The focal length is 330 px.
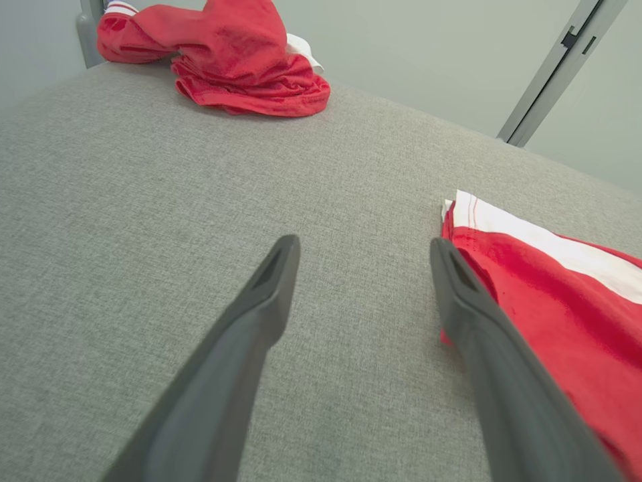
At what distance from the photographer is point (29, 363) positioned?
0.516ft

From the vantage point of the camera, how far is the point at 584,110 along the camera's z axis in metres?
0.656

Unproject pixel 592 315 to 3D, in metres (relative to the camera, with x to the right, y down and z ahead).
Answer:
(0.177, 0.049, 0.194)

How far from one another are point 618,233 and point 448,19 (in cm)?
54.6

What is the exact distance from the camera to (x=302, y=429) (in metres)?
0.158

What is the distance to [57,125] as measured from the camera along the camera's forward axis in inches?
10.21

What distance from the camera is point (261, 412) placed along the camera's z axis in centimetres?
16.0

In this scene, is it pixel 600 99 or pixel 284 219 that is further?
pixel 600 99

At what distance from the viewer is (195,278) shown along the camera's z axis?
193 millimetres

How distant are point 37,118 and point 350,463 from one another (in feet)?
1.079

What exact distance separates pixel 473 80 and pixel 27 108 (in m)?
0.753

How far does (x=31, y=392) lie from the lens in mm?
152

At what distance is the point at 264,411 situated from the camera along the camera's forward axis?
0.525ft

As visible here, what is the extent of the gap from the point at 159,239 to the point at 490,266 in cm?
21.7

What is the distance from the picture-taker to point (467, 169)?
0.323 m

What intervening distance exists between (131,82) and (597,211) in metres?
0.502

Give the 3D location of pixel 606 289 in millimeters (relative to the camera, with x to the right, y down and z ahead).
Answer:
(206, 36, 212)

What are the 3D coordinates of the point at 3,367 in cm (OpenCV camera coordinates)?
(-14.3, 5.7, 15.5)

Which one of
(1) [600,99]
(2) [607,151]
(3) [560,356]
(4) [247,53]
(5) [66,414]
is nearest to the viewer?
(5) [66,414]

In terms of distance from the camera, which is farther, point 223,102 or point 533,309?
point 223,102

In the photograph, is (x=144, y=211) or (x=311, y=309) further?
(x=144, y=211)

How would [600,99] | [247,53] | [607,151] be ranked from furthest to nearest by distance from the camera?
[607,151], [600,99], [247,53]

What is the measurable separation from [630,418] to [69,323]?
30.8cm
